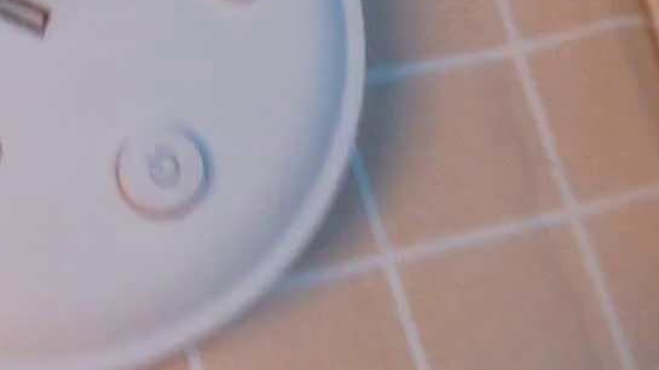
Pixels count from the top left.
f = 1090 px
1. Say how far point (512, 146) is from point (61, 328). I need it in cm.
Around 12.3 centimeters, point to point.
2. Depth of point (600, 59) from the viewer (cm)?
Somewhere near 27.8 centimeters.
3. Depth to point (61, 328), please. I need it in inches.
Its depth is about 7.2 inches.
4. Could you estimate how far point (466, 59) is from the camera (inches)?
Close to 10.4 inches.
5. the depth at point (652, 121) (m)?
Looks like 0.277 meters.
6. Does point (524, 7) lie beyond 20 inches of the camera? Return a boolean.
False
